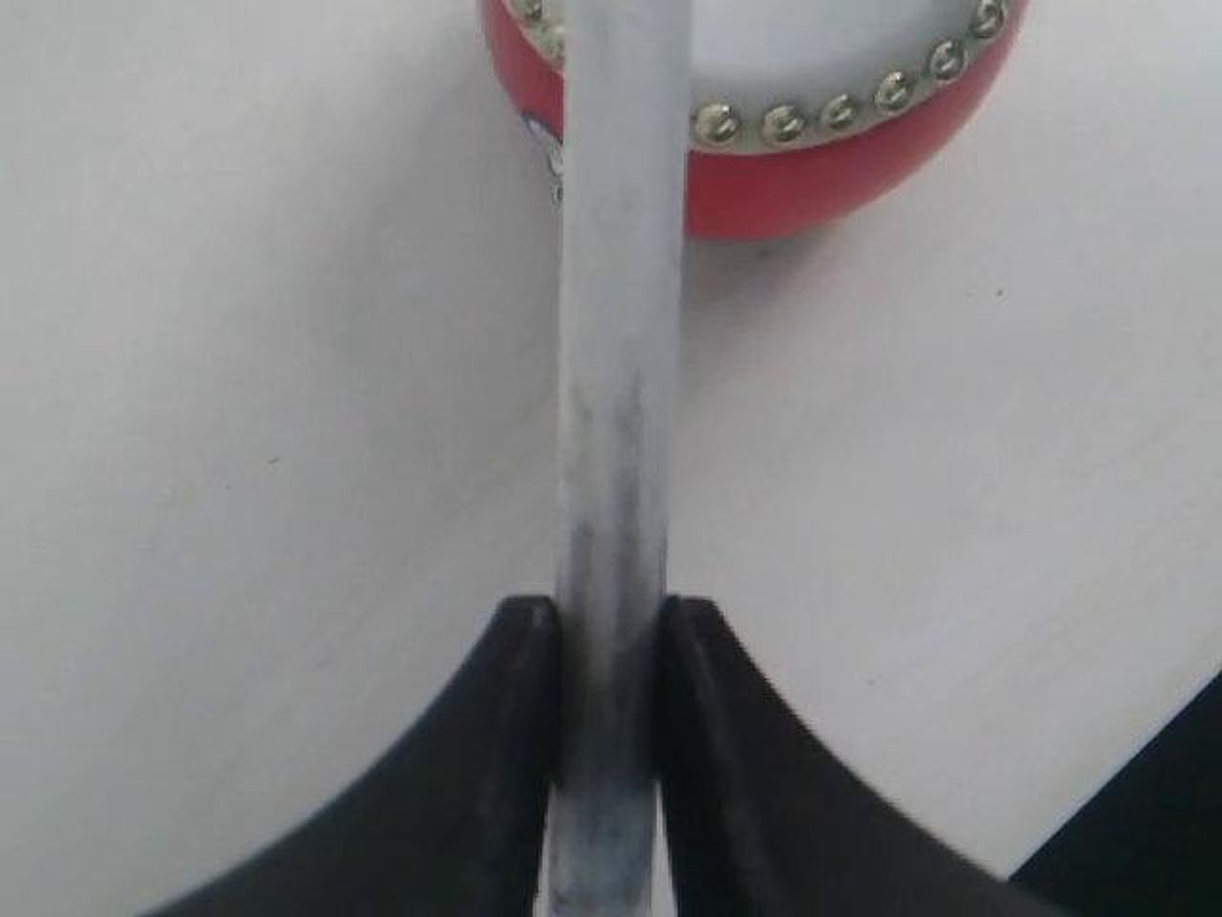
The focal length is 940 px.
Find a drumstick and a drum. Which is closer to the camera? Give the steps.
Drumstick: pixel (625, 67), depth ~ 10.9 cm
Drum: pixel (829, 100), depth ~ 19.6 cm
Depths: 10.9 < 19.6
Closer: drumstick
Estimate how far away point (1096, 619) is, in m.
0.284
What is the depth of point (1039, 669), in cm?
28.5
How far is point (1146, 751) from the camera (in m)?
0.281
